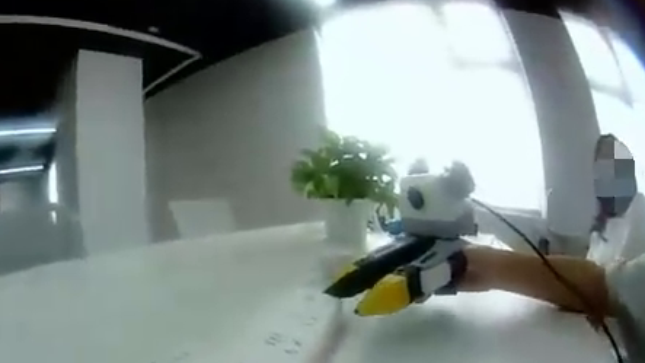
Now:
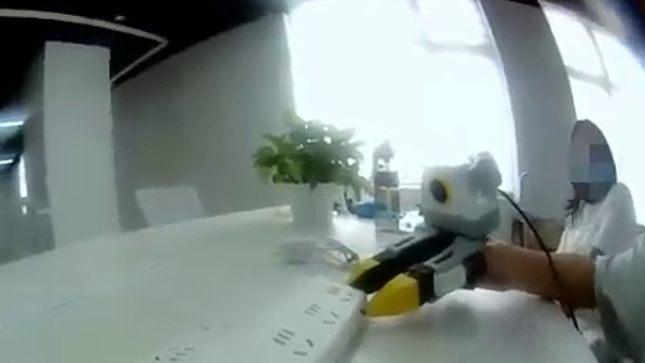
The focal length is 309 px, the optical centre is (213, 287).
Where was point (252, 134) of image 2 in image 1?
[287, 149]
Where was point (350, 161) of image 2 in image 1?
[385, 177]
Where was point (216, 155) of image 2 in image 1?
[248, 169]
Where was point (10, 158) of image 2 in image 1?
[41, 164]
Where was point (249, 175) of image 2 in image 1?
[284, 190]
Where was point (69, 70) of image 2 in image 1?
[101, 80]
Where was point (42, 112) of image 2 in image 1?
[75, 120]
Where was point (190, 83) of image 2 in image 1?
[222, 97]
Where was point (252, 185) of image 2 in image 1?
[287, 200]
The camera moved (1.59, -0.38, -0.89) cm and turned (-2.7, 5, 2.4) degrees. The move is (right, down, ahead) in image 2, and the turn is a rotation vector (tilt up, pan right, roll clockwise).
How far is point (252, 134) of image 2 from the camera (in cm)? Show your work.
In image 1: (287, 149)
Lens distortion: too large to triangulate
Depth ~ 241.8 cm
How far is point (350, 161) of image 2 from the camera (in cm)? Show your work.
In image 1: (385, 177)
Lens distortion: too large to triangulate
Depth ~ 80.2 cm
